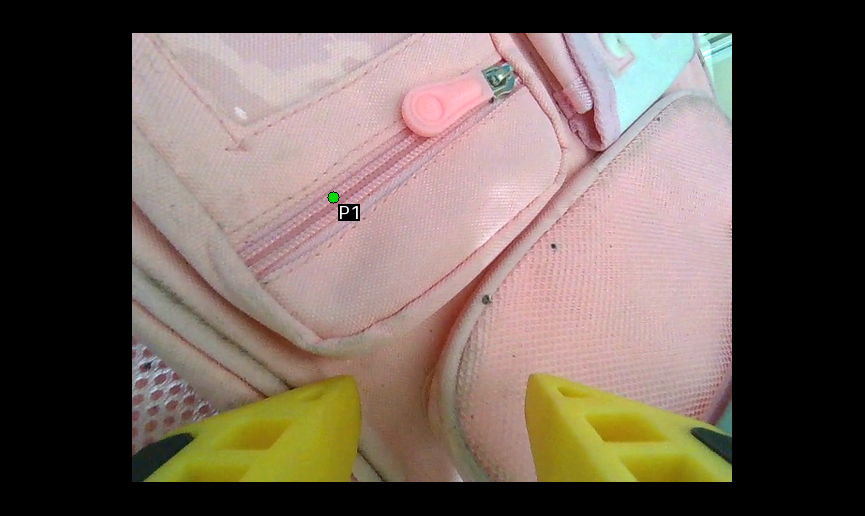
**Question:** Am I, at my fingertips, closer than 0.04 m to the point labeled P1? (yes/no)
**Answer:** No

